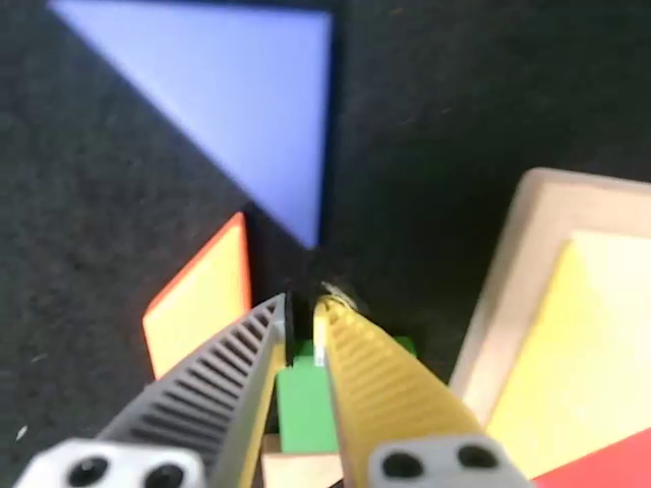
**camera to pixel (53, 368) distance pls
Report lengths in millimetres.**
122

**Where along the depth axis is pixel (234, 414), counting from the camera in millimetres?**
87

**Could you check which is nearer to the camera, pixel (499, 51) or pixel (605, 424)?**
pixel (499, 51)

**Determine whether pixel (45, 82) is positioned at a distance of less than 40 millimetres from the camera. Answer yes or no.**
no

**Not the pixel distance, the real one: how far is pixel (53, 368) from pixel (446, 161) in millimetres?**
111

**Let me check the distance from pixel (234, 414) to pixel (167, 144). Report lengths in millimetres.**
55

